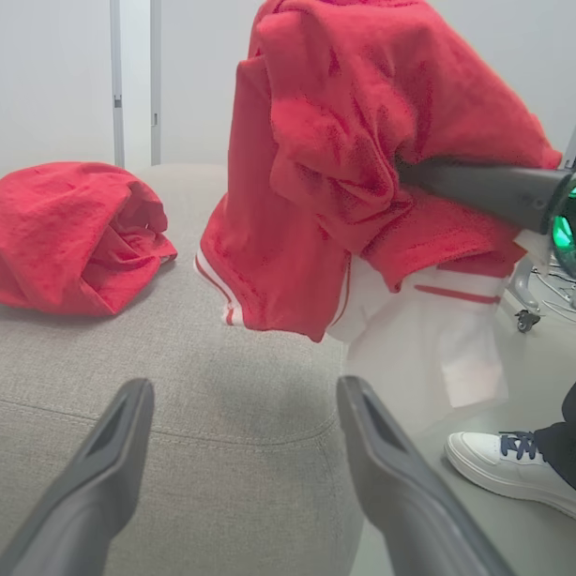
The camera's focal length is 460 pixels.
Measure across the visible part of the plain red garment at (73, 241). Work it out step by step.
Actual size ≈ 13.4 cm
Edge pixels: (61, 314), (88, 163)
Size in pixels = √((88 − 61)² + (314 − 163)²) = 153 px
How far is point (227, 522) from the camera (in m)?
0.315
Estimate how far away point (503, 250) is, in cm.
18.8
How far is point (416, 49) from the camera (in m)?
0.159
